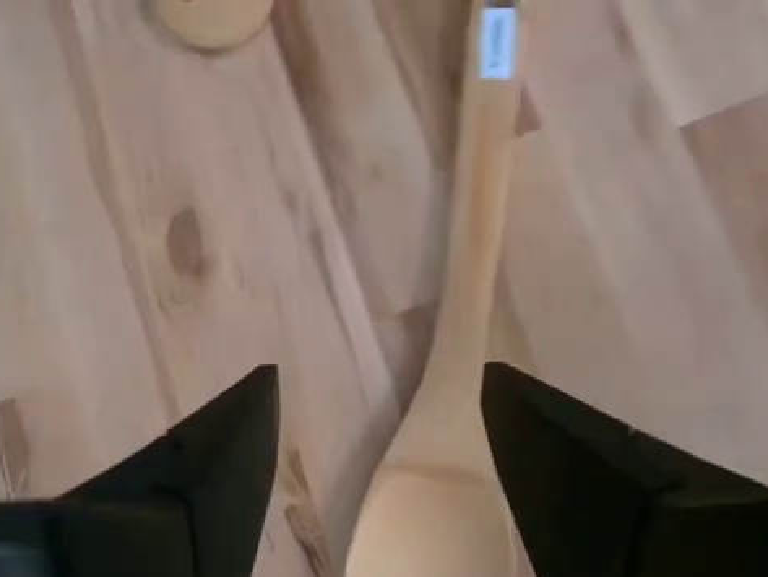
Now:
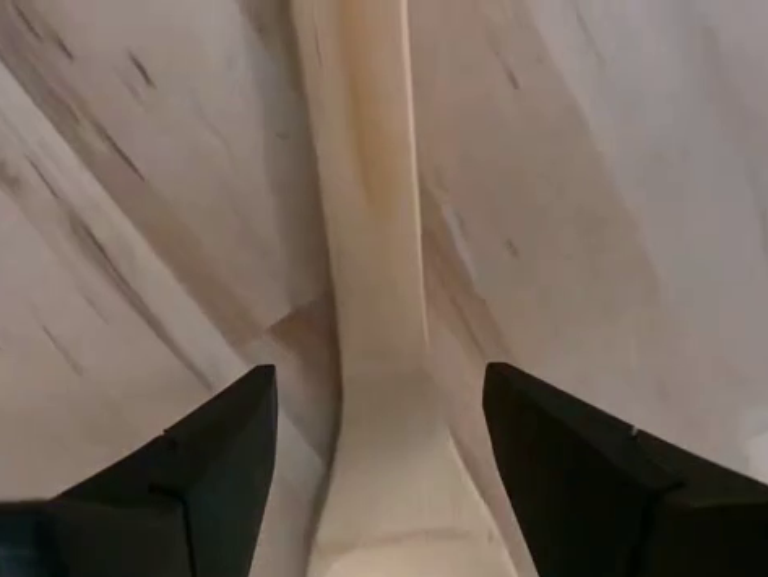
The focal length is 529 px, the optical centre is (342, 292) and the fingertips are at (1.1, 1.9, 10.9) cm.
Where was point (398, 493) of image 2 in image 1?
[444, 444]
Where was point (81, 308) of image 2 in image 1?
[299, 281]
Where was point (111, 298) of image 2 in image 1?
[316, 280]
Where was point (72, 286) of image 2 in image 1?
[299, 269]
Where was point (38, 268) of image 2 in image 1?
[285, 254]
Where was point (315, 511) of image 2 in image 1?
[385, 445]
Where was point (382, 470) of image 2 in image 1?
[437, 424]
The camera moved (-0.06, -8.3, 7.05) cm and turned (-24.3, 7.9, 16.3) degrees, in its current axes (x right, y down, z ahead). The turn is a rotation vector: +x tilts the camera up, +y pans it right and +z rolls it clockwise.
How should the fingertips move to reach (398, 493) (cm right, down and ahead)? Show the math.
In image 1: (444, 444)
Lens distortion: small
Without the rotation = (444, 444) rotated by (24.3, -7.9, -16.3) degrees = (374, 194)
Disparity in y = 194 − 493 = -299 px
Pixels from centre = 194 − 292 = -98 px
Depth = (focal length × move down − pixels from centre × move ahead) ÷ disparity = (529 × (-8.3) − (-98) × 7.05) ÷ (-299) = (-4390.7 − (-690.9)) ÷ (-299) = -3699.8 ÷ (-299) = 12.4 cm
Right of the camera = (x − centre x) × depth ÷ focal length = (398 − 342) × 12.4 ÷ 529 = 1.3 cm
Down from the camera = (y − centre y) × depth ÷ focal length = (493 − 292) × 12.4 ÷ 529 = 4.7 cm
From the fingertips = (right, down, depth) − fingertips = (1.3, 4.7, 12.4) − (1.1, 1.9, 10.9) = (0.2, 2.8, 1.5) cm
Would closing now pinch that exact spot? no
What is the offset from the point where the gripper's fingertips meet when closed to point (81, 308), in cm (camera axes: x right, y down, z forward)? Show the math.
In image 1: (299, 281)
Lens distortion: small
Without the rotation = (299, 281) rotated by (24.3, -7.9, -16.3) degrees = (179, 66)
Disparity in y = 66 − 308 = -242 px
Pixels from centre = 66 − 292 = -226 px
Depth = (focal length × move down − pixels from centre × move ahead) ÷ disparity = (529 × (-8.3) − (-226) × 7.05) ÷ (-242) = (-4390.7 − (-1593.3)) ÷ (-242) = -2797.4 ÷ (-242) = 11.6 cm
Right of the camera = (x − centre x) × depth ÷ focal length = (81 − 342) × 11.6 ÷ 529 = -5.7 cm
Down from the camera = (y − centre y) × depth ÷ focal length = (308 − 292) × 11.6 ÷ 529 = 0.4 cm
From the fingertips = (right, down, depth) − fingertips = (-5.7, 0.4, 11.6) − (1.1, 1.9, 10.9) = (-6.8, -1.5, 0.7) cm
Would closing now pinch that exact spot? no
